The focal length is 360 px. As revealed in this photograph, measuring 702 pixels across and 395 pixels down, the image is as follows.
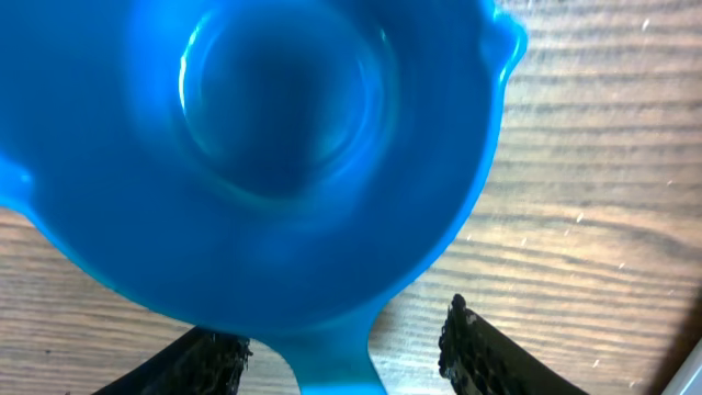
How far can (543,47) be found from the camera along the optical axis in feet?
0.326

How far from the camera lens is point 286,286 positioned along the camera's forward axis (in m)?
0.080

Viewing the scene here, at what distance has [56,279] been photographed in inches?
4.85

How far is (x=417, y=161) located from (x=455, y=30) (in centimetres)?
3.0

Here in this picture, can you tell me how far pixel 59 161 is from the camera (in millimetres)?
67

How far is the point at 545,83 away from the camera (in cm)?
10.3

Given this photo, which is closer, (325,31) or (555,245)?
(325,31)

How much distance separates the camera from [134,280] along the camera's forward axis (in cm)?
6.5

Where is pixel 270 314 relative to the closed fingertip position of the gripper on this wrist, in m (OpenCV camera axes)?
(-0.016, -0.010, -0.023)

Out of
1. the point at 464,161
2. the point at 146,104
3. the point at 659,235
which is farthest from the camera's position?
the point at 659,235

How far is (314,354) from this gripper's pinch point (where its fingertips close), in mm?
24

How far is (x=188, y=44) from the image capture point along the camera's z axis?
0.096m

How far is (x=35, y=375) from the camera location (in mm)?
137

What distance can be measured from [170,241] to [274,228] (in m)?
0.029

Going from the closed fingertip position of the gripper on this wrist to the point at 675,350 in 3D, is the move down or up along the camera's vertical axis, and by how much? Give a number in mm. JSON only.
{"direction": "down", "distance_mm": 25}

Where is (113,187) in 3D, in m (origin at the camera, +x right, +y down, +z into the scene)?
(-0.051, -0.002, 0.076)

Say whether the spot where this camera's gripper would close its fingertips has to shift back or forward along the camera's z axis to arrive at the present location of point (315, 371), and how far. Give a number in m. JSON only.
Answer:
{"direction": "back", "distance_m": 0.021}

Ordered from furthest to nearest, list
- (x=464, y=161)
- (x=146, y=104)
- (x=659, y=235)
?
(x=659, y=235) > (x=146, y=104) > (x=464, y=161)

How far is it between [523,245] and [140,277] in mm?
112

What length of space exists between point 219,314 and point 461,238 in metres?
0.080

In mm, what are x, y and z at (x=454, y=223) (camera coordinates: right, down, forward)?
(20, 5, 69)

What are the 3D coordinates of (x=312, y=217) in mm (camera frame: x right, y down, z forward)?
(-12, 6, 104)

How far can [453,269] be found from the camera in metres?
0.123

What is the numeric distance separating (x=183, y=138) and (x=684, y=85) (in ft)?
0.480

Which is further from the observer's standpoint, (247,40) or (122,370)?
(122,370)

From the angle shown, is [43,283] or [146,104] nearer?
[146,104]

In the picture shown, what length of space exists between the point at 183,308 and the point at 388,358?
93 millimetres
